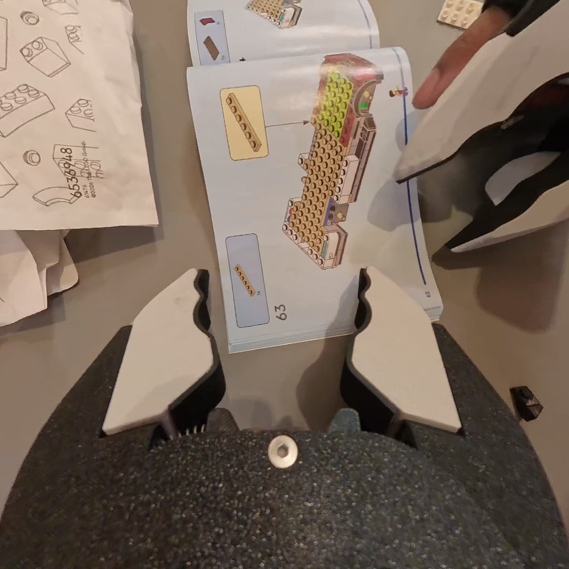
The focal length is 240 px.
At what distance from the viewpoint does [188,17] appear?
0.545 ft

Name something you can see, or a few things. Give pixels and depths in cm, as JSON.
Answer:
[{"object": "paper bag", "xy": [56, 120], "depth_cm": 12.2}, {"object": "matte beige table", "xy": [175, 252], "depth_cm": 15.1}, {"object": "open pale-blue instruction booklet", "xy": [292, 199], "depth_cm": 14.7}]

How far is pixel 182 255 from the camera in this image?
151 mm

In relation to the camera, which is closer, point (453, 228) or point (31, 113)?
point (31, 113)

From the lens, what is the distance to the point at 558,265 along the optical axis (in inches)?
6.13

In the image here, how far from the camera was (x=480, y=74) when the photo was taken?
0.307 feet

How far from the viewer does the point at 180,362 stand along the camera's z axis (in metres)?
0.07

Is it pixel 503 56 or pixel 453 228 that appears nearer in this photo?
pixel 503 56

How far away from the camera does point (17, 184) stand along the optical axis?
0.12 meters

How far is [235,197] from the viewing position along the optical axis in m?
0.14

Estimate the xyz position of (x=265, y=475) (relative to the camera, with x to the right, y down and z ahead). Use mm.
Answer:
(-4, 36, 46)

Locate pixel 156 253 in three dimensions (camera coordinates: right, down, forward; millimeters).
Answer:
(-79, -19, 151)

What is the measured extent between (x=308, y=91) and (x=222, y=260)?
10.8cm

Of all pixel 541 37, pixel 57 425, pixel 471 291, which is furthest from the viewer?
pixel 471 291

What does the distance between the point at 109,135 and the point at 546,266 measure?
269mm

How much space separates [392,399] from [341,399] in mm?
82

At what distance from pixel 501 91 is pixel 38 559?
0.18 metres

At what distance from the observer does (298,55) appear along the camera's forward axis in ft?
0.54
